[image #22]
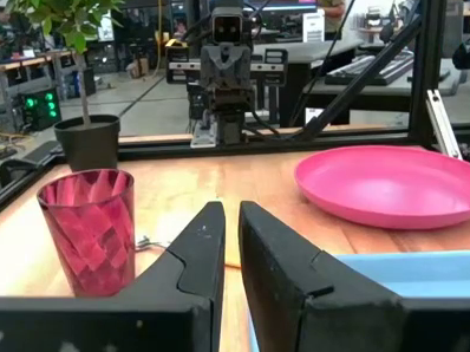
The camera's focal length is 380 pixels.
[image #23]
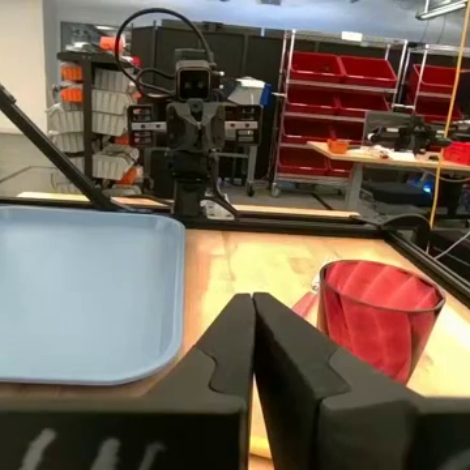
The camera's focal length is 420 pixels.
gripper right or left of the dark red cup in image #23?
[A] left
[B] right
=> [A] left
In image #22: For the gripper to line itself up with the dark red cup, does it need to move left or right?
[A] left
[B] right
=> [A] left
